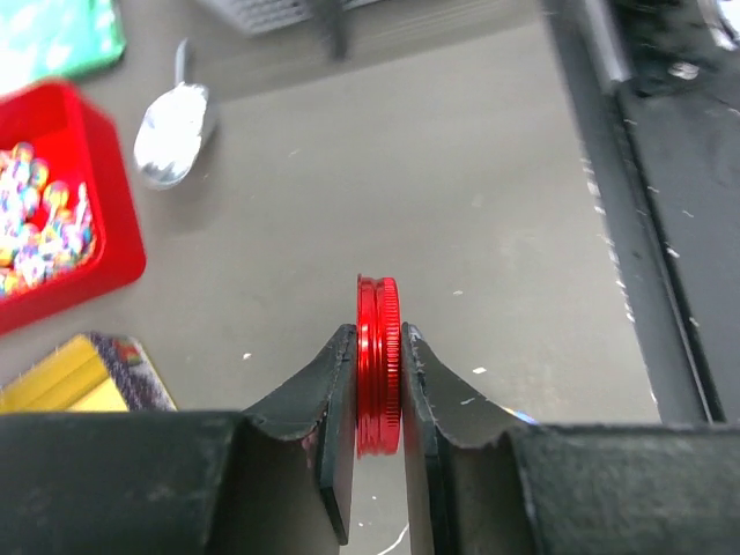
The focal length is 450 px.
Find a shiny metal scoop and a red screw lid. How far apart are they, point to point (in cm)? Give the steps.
Shiny metal scoop: at (178, 124), depth ~ 38.4 cm
Red screw lid: at (378, 311), depth ~ 14.3 cm
Difference in the image plane ~ 22.1 cm
Depth difference = 38.4 - 14.3 = 24.1 cm
Straight-line distance = sqrt(difference in the image plane**2 + depth difference**2) = sqrt(22.1**2 + 24.1**2) = 32.7 cm
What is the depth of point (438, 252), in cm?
36.3
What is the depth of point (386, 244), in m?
0.37
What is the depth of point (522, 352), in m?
0.34
